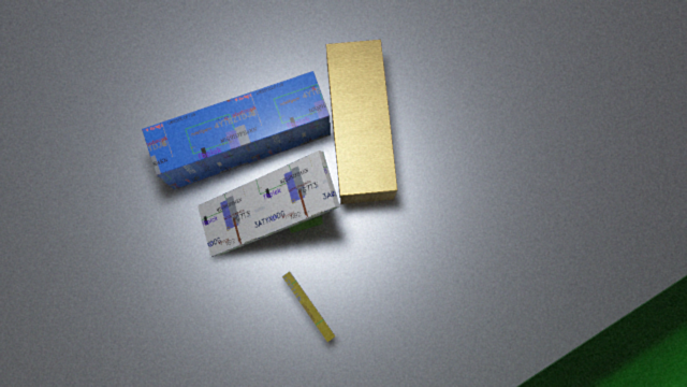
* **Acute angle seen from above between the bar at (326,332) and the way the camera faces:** 37°
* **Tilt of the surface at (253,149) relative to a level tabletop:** 90°
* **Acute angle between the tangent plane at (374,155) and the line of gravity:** 90°
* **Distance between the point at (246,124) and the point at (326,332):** 0.320 m
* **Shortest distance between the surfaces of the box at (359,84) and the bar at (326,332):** 0.127 m
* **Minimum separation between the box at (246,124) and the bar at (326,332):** 0.180 m
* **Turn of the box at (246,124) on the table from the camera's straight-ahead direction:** 69°
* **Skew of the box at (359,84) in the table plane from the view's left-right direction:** 85°
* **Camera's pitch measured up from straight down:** 11°
